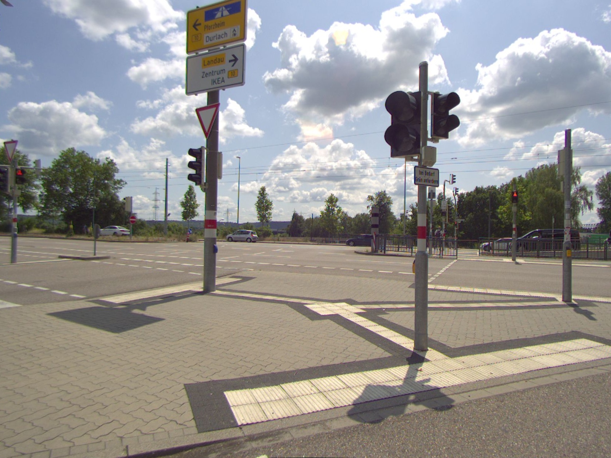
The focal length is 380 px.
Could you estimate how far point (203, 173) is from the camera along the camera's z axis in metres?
8.63

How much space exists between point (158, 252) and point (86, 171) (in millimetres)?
55786

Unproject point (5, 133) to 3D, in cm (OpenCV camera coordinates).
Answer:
(-1025, -312, 1306)

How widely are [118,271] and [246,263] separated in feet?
14.3

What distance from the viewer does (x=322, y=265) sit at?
13.5 meters

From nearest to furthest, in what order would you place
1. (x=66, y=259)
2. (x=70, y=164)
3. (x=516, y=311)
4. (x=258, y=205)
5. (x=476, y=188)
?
(x=516, y=311), (x=66, y=259), (x=258, y=205), (x=70, y=164), (x=476, y=188)

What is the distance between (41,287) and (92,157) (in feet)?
234

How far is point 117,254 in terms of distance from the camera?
55.6 ft

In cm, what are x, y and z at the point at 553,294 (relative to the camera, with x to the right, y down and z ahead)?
(561, 143, 840)

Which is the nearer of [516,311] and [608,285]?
[516,311]

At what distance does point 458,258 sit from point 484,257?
195 cm

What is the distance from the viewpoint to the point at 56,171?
2499 inches

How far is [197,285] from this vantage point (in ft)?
30.3

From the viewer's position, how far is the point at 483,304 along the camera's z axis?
286 inches

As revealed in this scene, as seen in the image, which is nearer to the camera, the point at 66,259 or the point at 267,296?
the point at 267,296

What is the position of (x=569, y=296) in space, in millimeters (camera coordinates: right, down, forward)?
(5894, 1444, 8259)

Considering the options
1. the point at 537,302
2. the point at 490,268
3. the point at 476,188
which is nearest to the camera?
the point at 537,302

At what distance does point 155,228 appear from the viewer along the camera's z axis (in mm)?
63078

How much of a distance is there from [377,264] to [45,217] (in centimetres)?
7546

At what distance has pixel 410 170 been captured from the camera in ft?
15.4

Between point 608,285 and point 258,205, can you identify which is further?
point 258,205

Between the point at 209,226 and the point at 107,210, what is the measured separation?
6430 cm

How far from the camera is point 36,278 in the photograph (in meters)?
9.63
